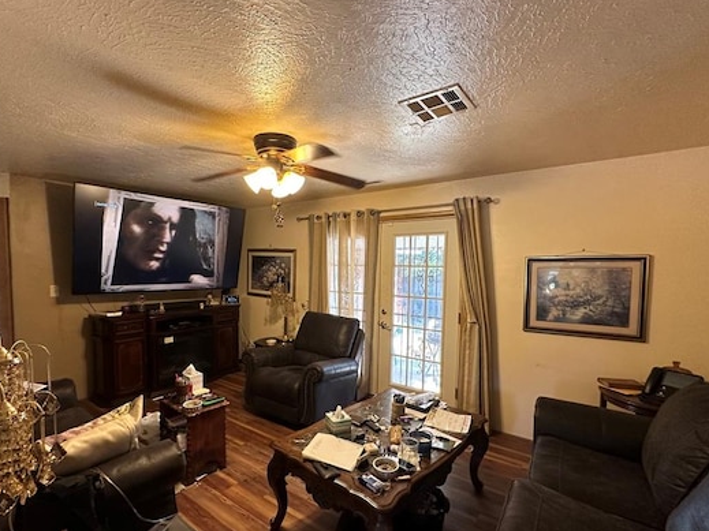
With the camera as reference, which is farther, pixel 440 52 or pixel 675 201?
pixel 675 201

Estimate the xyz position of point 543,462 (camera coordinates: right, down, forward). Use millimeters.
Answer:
(988, 1045, 1913)

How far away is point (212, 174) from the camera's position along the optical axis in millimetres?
3365

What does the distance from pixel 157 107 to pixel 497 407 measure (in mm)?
3523

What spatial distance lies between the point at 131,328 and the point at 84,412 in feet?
4.93

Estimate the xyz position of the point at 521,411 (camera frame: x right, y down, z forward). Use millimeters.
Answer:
(1478, 1320, 3258)

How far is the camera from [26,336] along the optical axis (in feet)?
11.1

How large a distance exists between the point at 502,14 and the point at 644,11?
17.7 inches

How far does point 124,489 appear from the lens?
4.21 ft

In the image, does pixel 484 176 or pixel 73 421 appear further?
pixel 484 176

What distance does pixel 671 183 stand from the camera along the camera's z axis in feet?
9.06

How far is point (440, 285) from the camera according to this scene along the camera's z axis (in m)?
3.69

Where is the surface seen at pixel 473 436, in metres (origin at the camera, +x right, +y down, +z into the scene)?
(0.73, 1.07, 2.23)

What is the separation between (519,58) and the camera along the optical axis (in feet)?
5.09

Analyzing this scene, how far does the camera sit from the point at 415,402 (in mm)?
2555

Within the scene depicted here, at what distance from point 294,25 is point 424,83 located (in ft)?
2.23

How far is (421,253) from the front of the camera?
3.82m

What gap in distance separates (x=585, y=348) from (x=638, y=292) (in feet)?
1.84

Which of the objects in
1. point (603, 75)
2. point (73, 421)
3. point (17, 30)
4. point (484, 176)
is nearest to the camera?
point (17, 30)

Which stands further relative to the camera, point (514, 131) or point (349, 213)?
point (349, 213)

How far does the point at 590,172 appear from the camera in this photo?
9.92 feet

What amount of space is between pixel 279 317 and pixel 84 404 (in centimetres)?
242

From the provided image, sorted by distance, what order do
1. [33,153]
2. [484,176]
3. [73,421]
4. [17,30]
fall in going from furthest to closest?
[484,176], [33,153], [73,421], [17,30]
